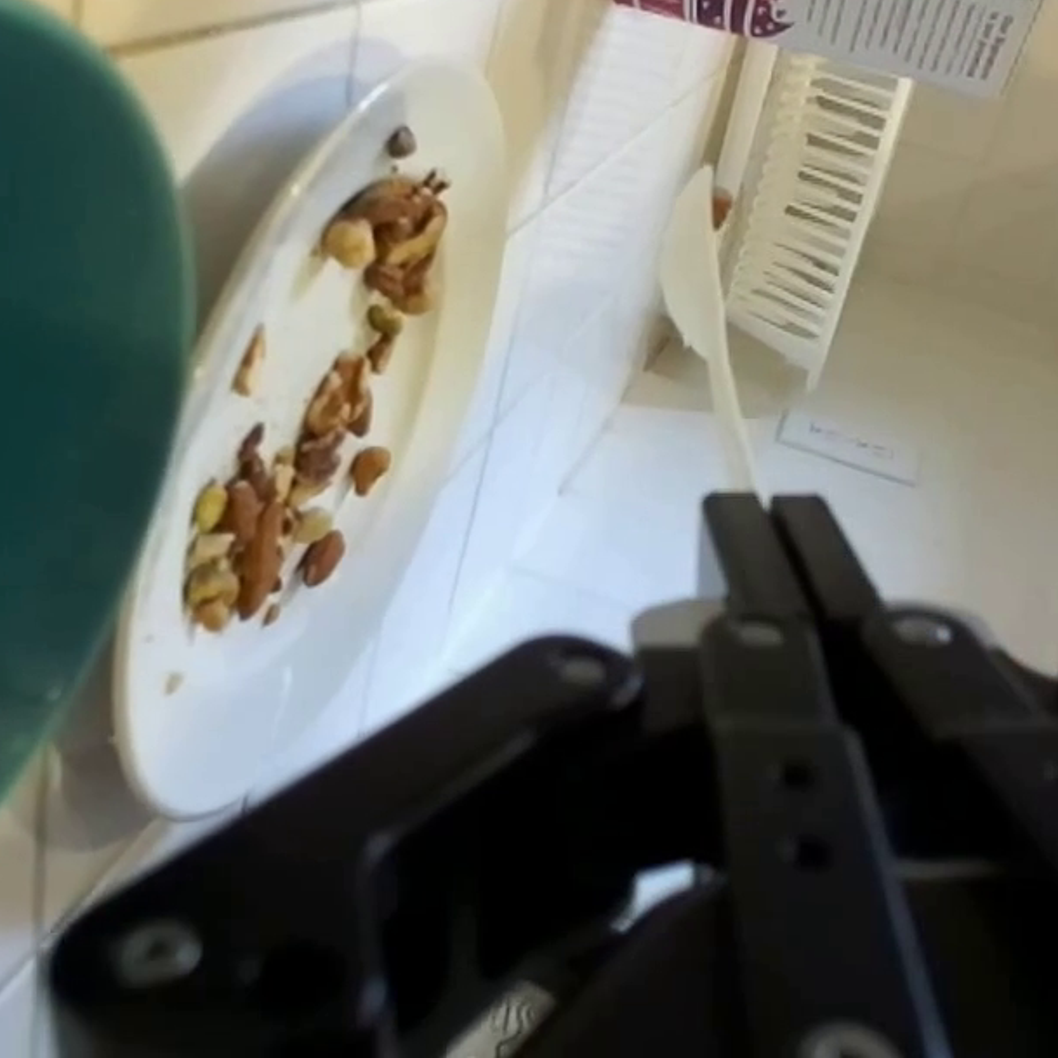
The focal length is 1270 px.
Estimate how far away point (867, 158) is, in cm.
105.0
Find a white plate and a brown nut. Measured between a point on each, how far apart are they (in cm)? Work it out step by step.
White plate: pixel (254, 678), depth ≈ 36.6 cm
Brown nut: pixel (324, 551), depth ≈ 38.7 cm
Difference across the image ≈ 3.8 cm
Depth difference = 38.7 − 36.6 = 2.1 cm
Total distance = √(difference across the image² + depth difference²) = √(3.8² + 2.1²) = 4.3 cm
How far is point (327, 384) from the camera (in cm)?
34.8
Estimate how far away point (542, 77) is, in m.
0.497
